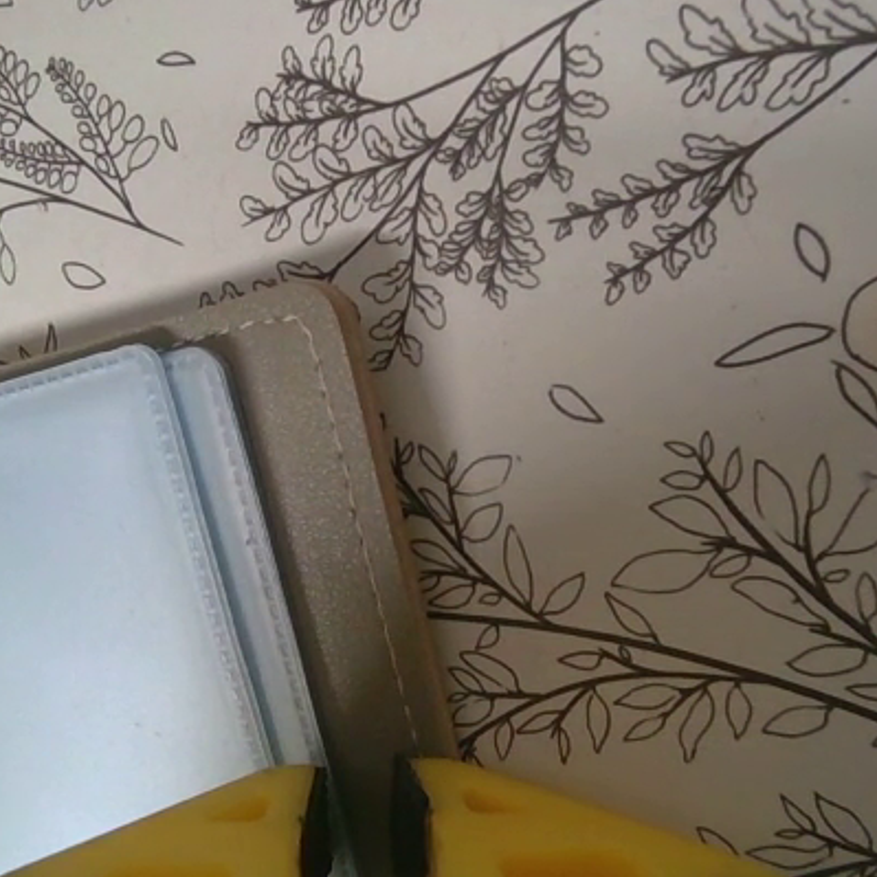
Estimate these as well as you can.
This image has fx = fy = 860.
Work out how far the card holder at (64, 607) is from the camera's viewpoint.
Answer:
Estimated at 0.099 m.
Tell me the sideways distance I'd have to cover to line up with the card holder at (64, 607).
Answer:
It comes to 0.035 m left.
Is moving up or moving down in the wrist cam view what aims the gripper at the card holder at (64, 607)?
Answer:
I'd say up.
